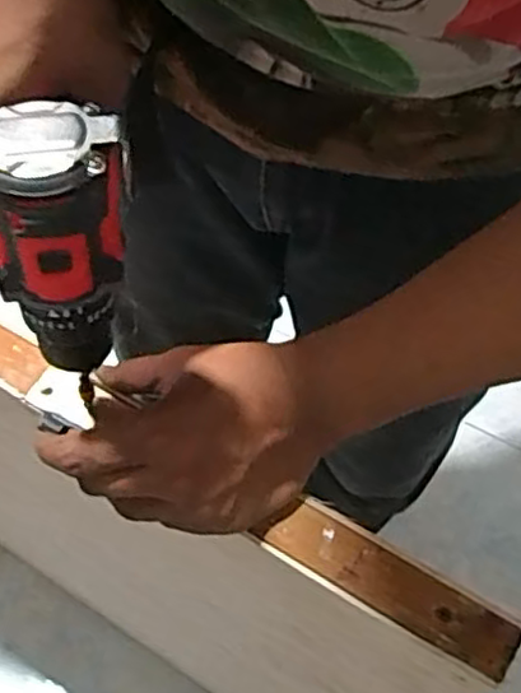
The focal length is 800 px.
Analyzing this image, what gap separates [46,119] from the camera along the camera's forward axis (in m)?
0.306

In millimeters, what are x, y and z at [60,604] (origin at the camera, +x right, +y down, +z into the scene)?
(-296, 379, 1155)

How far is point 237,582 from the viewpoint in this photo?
1.758ft

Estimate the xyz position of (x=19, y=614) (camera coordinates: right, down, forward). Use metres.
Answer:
(-0.362, 0.401, 1.169)

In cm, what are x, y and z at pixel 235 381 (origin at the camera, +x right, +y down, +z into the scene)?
(-1.4, 1.8, 41.0)

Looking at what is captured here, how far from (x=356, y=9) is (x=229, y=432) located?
19.9cm

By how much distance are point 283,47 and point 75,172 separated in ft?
0.440

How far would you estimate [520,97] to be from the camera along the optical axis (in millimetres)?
431

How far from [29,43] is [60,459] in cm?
19.9

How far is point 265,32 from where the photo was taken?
368 millimetres

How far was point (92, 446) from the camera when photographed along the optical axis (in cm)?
39.4

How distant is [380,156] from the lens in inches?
18.03

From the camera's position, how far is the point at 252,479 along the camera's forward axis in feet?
1.359

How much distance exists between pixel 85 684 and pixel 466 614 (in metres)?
0.843

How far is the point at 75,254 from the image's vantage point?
317 mm

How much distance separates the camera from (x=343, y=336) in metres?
0.409

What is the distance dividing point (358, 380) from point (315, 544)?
0.095 m
